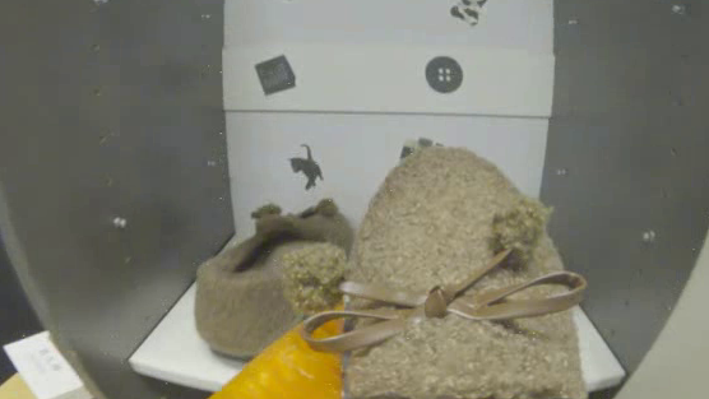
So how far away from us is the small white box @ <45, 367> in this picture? Approximately 0.42m.
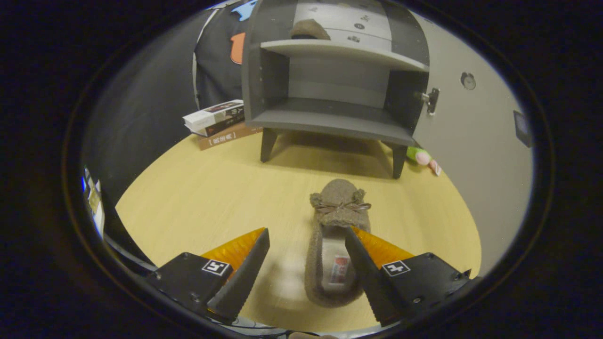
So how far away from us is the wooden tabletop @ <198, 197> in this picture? Approximately 0.27m.
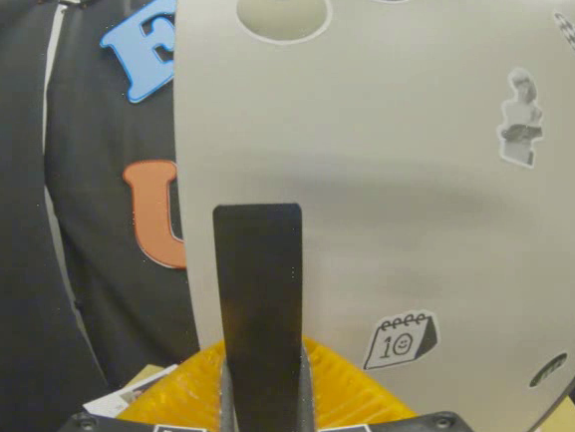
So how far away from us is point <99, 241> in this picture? Approximately 0.84m.
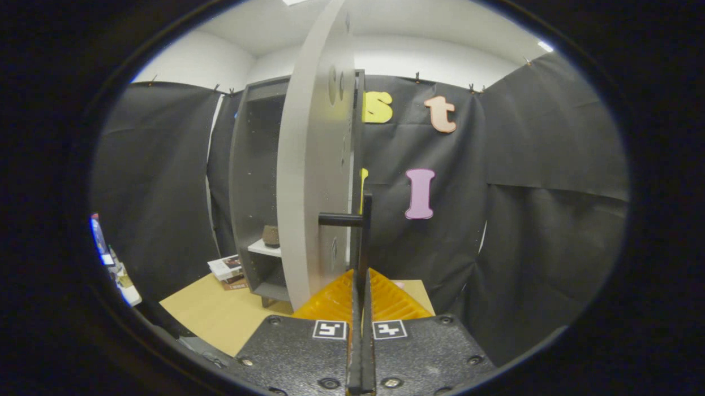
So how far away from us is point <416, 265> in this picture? Approximately 1.01m.
